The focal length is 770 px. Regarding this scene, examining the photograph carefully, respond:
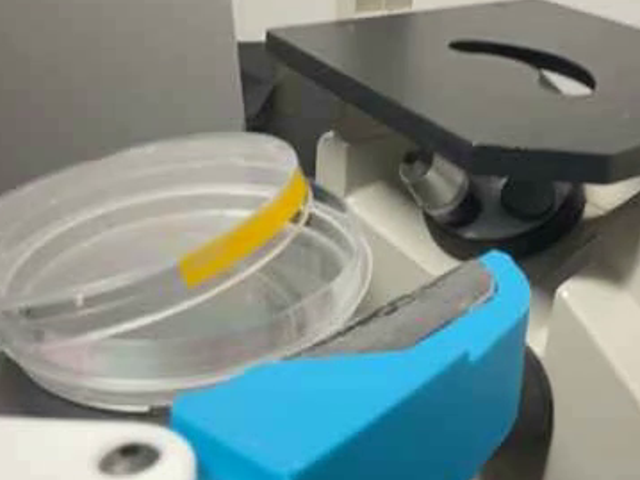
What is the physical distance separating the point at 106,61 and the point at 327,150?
0.116m

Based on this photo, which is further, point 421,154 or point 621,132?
point 421,154

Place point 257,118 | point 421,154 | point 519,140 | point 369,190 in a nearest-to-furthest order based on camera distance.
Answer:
1. point 519,140
2. point 421,154
3. point 369,190
4. point 257,118

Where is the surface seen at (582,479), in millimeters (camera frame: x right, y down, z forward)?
(97, 88, 288)

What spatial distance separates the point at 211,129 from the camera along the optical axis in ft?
1.051

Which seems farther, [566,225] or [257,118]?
[257,118]

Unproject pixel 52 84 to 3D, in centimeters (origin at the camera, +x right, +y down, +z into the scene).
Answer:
(-12.0, -7.1, 36.7)

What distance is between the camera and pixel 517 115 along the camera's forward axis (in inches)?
10.62

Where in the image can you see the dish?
(40,229)

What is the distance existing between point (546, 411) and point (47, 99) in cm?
24.5

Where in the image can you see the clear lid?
(202,343)

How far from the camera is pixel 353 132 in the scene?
0.389 m

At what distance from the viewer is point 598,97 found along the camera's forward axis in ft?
0.939

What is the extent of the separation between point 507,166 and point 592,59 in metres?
0.110

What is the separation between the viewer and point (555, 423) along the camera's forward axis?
0.961 ft

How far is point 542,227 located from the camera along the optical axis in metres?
0.326

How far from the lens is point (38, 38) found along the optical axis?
43.1cm

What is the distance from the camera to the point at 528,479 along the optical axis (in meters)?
0.313

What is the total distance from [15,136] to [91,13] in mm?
188
